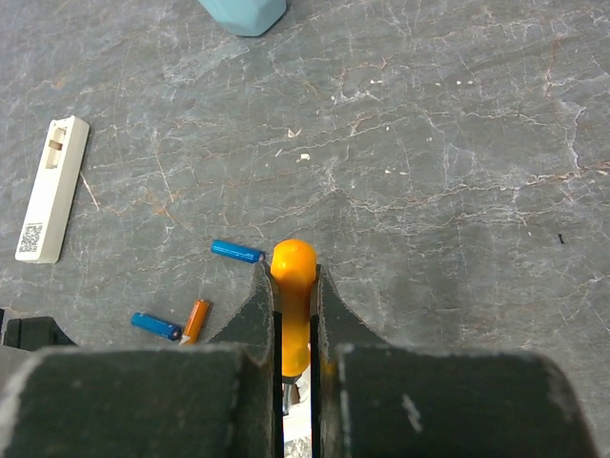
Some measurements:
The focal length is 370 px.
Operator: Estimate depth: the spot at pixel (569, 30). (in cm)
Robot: 23.4 cm
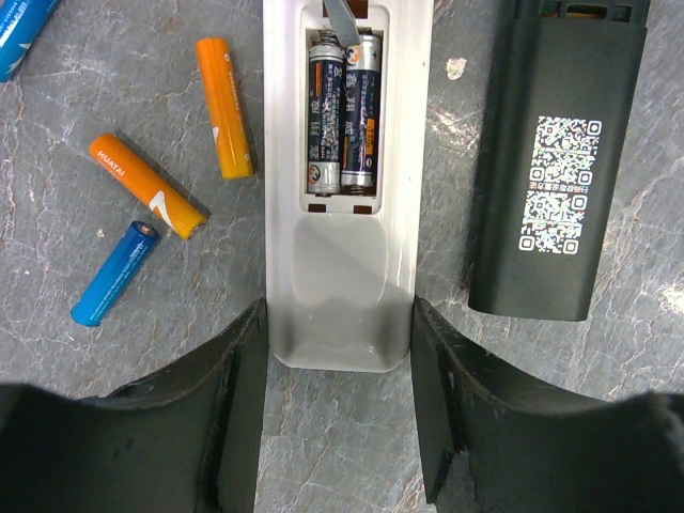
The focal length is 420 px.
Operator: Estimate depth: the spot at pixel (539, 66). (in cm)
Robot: 12.0 cm
